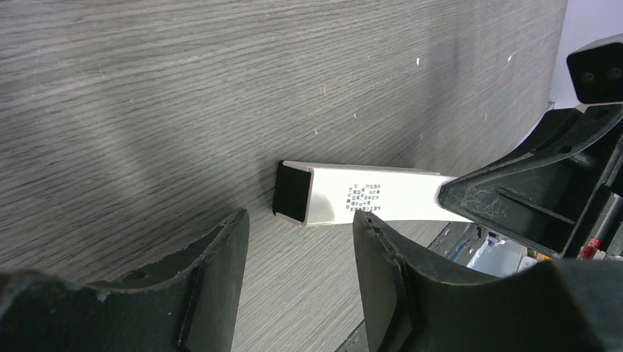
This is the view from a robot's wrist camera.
how far away is the spot at pixel (x=570, y=105) from the spot at pixel (x=92, y=259)
A) 0.83 m
B) 4.16 m
C) 2.42 m
D) 1.41 m
Answer: A
how far apart the spot at pixel (x=245, y=207) and the spot at pixel (x=202, y=130)
A) 0.04 m
B) 0.09 m
C) 0.20 m
Answer: A
Work out how far the spot at pixel (x=54, y=15) is from the camera's viewpoint.
A) 0.13 m
B) 0.09 m
Answer: B
